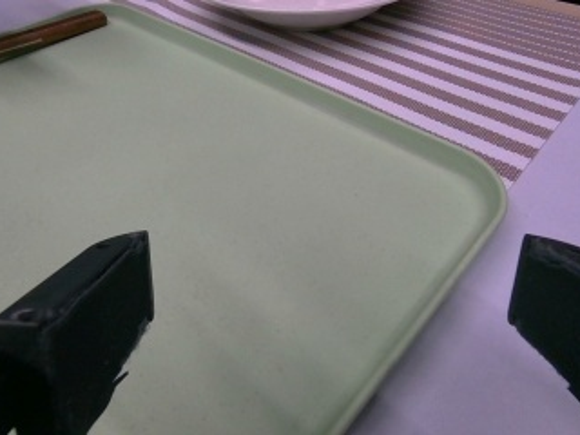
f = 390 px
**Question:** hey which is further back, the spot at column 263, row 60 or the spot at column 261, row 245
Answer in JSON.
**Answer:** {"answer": "spot at column 263, row 60"}

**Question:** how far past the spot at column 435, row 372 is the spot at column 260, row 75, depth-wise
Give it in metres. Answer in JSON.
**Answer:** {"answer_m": 0.126}

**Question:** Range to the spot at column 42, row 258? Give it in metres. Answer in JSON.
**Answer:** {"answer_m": 0.176}

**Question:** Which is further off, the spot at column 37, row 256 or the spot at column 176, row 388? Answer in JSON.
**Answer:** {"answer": "spot at column 37, row 256"}

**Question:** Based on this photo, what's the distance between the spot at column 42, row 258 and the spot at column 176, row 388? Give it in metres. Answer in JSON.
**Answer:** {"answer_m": 0.092}

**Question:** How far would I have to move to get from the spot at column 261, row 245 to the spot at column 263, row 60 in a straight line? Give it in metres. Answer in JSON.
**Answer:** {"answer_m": 0.173}

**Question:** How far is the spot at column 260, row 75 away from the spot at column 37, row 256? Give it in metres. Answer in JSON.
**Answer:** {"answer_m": 0.170}

